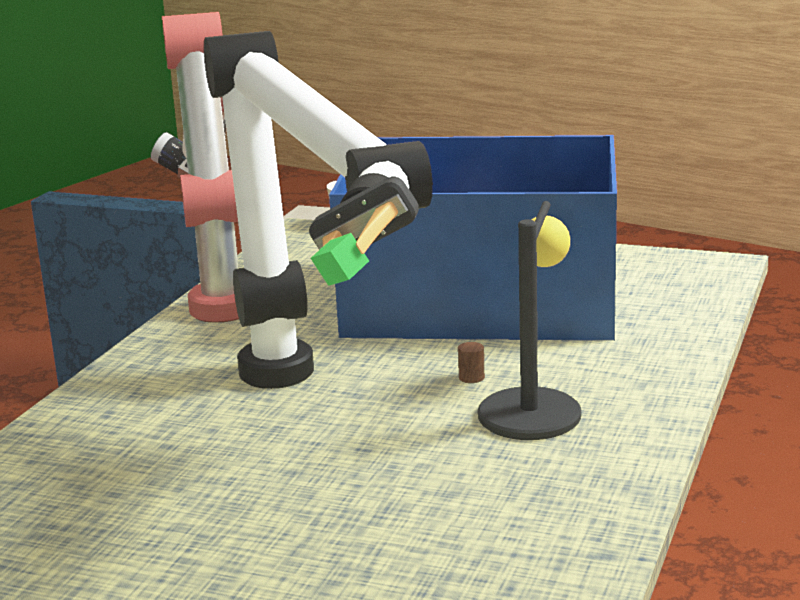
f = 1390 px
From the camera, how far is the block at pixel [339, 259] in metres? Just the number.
1.40
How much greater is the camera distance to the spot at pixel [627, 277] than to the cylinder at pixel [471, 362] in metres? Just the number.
0.35
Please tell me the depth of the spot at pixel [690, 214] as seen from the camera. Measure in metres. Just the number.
5.05
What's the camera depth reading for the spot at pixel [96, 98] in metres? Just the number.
6.02
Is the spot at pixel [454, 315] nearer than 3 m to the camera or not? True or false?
True.
